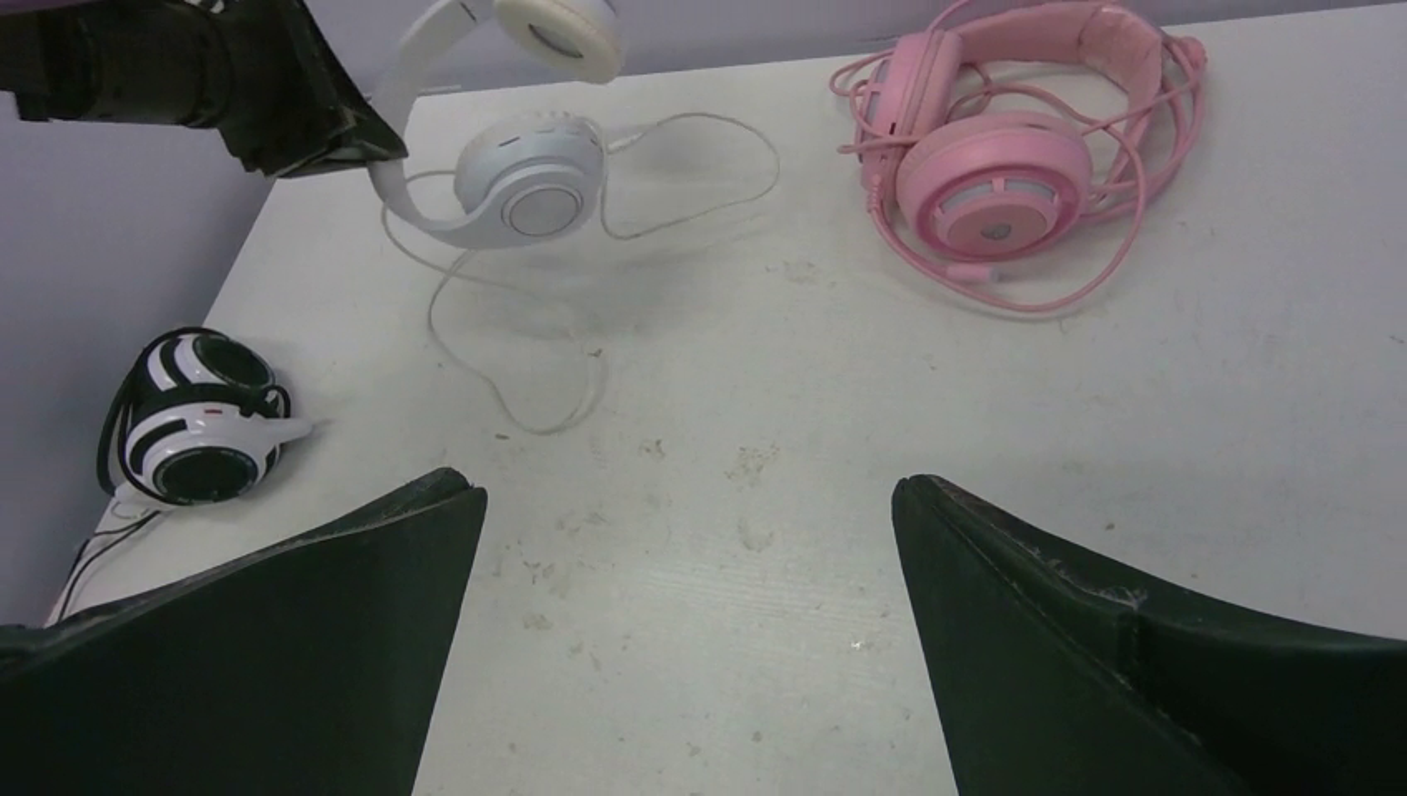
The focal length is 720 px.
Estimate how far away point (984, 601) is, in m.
0.104
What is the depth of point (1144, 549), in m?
0.370
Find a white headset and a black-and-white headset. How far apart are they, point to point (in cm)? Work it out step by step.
White headset: at (530, 173), depth ≈ 41.9 cm
Black-and-white headset: at (203, 423), depth ≈ 51.8 cm
Offset across the image ≈ 30.1 cm
Depth offset = 51.8 - 41.9 = 9.9 cm
Distance = √(offset across the image² + depth offset²) = √(30.1² + 9.9²) = 31.7 cm
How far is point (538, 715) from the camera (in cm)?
43.6
